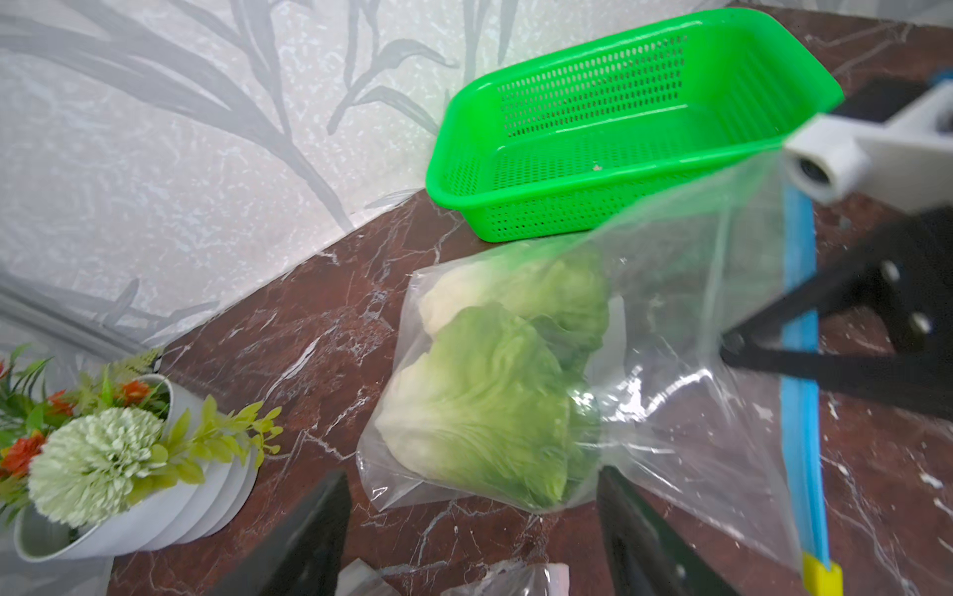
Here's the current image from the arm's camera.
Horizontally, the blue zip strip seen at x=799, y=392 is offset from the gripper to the right.
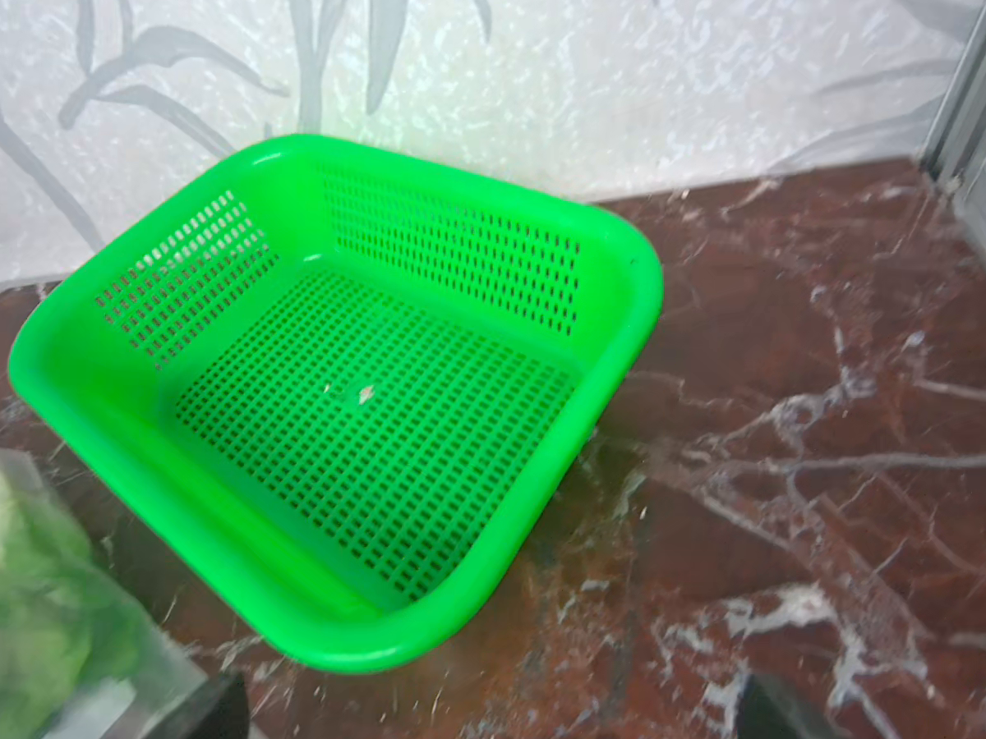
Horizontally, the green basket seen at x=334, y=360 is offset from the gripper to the left.
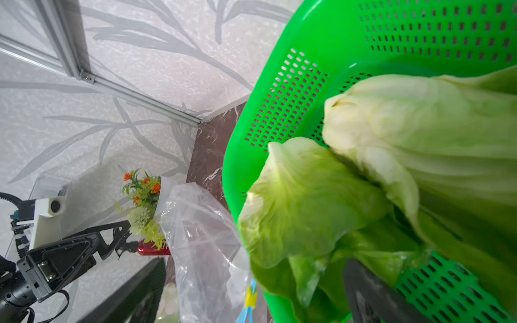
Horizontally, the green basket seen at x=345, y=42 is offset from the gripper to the right.
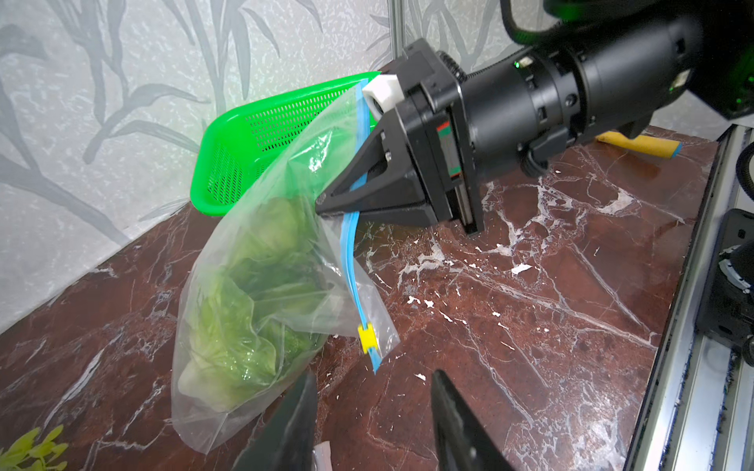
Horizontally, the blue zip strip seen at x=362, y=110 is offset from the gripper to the left.
